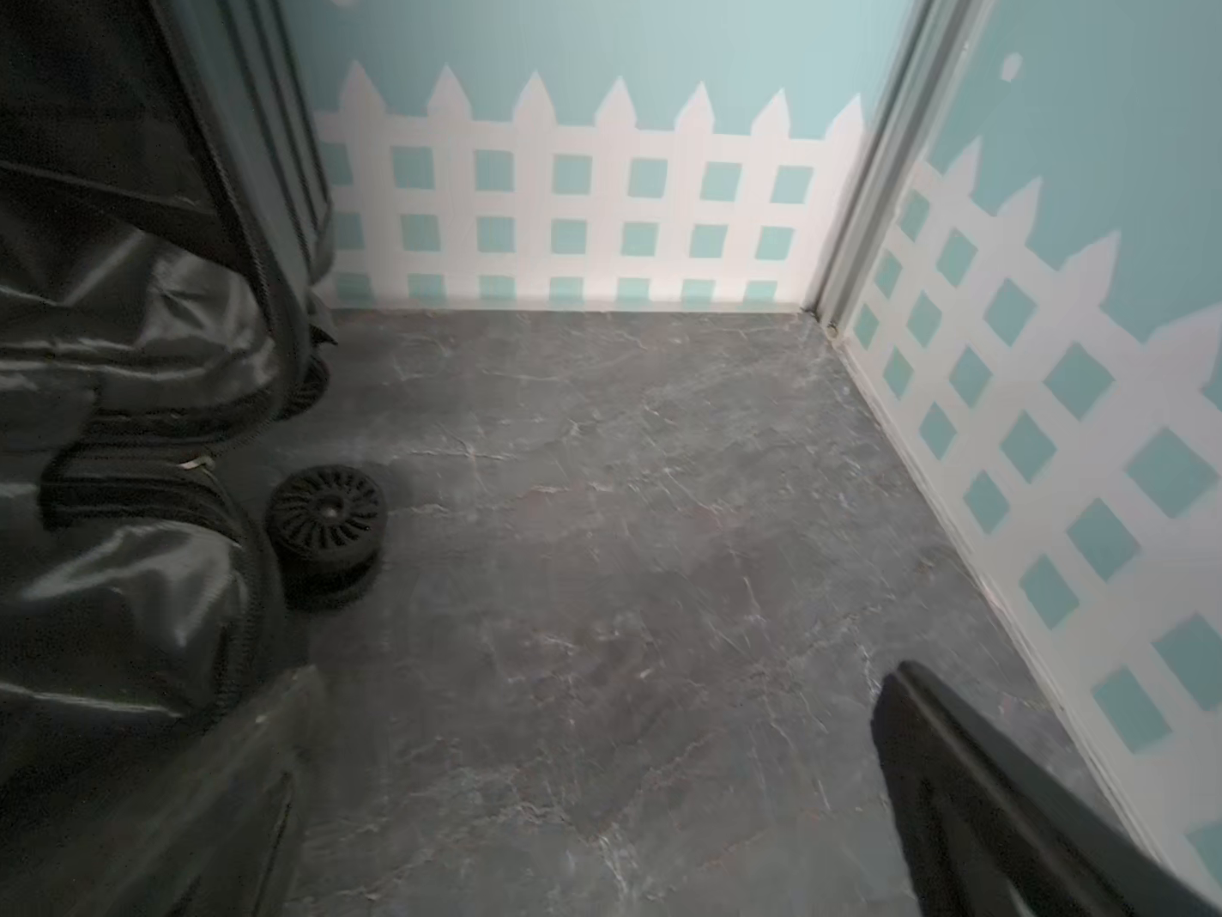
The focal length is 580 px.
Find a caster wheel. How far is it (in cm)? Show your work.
Location: (323, 525)
Endpoints: (311, 468), (351, 601)
Span in the image = sqrt((351 - 311)^2 + (601 - 468)^2) = 139 px
True span: about 6.4 cm
Distance from the camera = focal length * true span / span in the image = 580 * 6.4 / 139 = 26.7 cm
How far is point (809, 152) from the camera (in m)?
0.464
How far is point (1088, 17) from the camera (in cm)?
31.5
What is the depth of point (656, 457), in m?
0.380
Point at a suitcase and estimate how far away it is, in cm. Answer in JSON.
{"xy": [60, 257], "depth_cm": 25.5}
